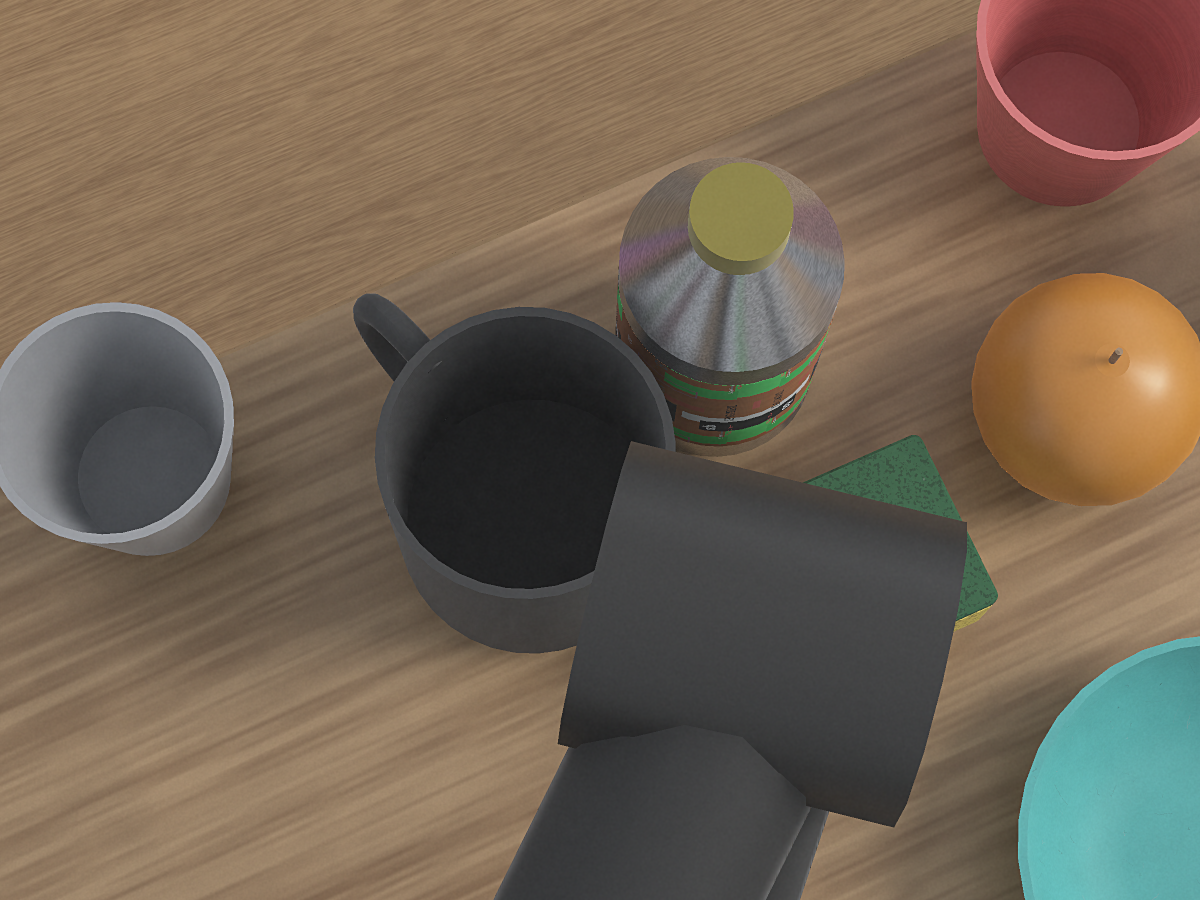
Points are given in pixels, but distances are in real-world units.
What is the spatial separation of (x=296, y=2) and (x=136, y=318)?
100.4 centimetres

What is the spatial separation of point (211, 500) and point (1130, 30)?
357mm

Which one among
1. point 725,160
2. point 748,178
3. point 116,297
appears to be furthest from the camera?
point 116,297

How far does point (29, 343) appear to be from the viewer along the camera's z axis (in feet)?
2.534

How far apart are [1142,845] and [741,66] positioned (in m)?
1.010

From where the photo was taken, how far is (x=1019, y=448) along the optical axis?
2.605ft

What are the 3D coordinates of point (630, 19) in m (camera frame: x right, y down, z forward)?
(0.022, -0.307, 1.740)

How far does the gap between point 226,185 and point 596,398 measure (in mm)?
941

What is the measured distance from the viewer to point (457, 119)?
172.1cm

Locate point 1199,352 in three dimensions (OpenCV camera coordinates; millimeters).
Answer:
(196, -32, 797)

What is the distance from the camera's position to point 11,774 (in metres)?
0.817

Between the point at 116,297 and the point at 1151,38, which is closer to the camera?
the point at 1151,38

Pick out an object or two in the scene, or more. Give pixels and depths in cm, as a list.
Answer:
- cup [116, 429]: 84.1 cm
- bottle [729, 298]: 72.1 cm

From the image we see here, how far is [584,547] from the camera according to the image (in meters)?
0.832

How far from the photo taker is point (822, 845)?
2.667ft

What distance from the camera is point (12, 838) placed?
811 mm

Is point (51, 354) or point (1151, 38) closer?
point (51, 354)

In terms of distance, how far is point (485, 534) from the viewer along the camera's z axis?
0.833 meters
